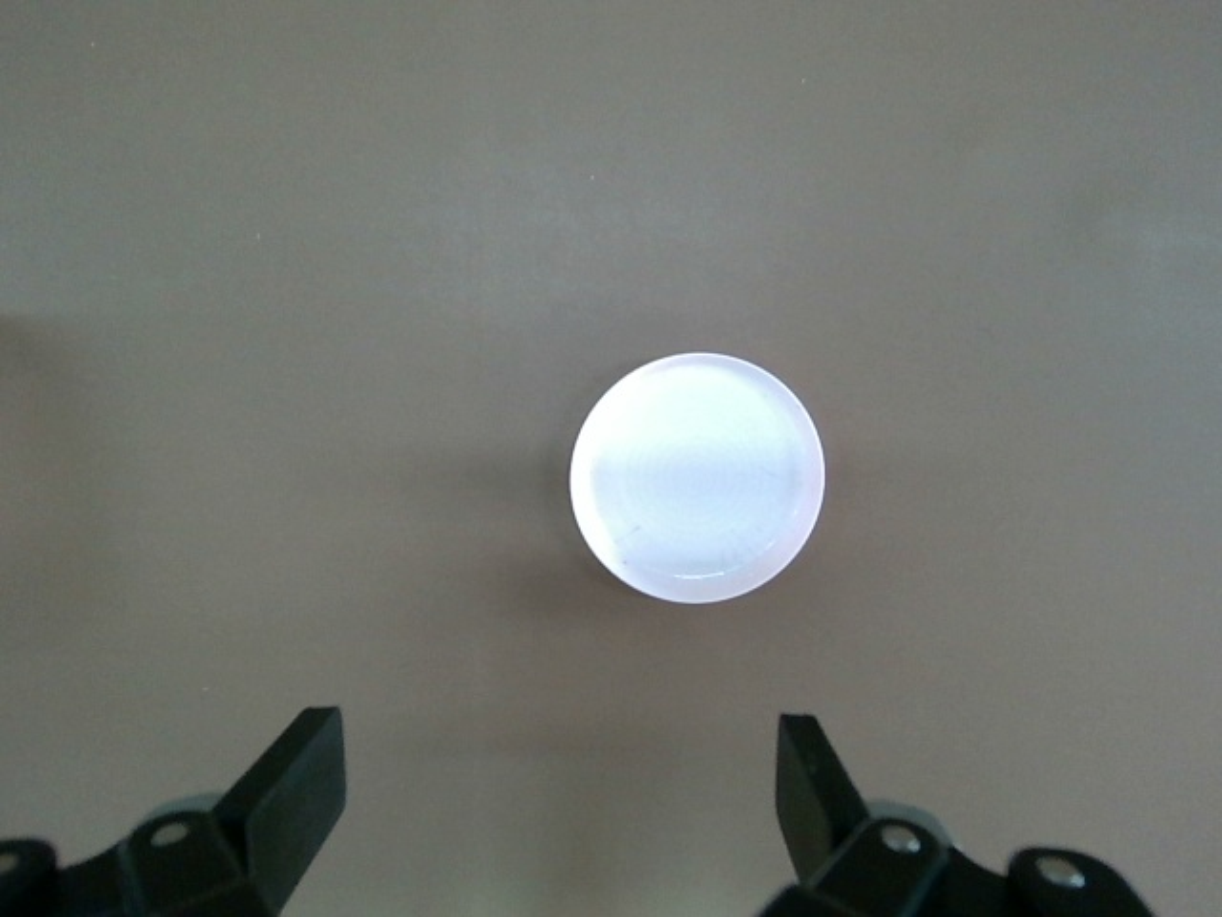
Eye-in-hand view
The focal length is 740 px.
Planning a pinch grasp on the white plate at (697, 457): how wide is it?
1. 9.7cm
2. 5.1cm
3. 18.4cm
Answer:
3.
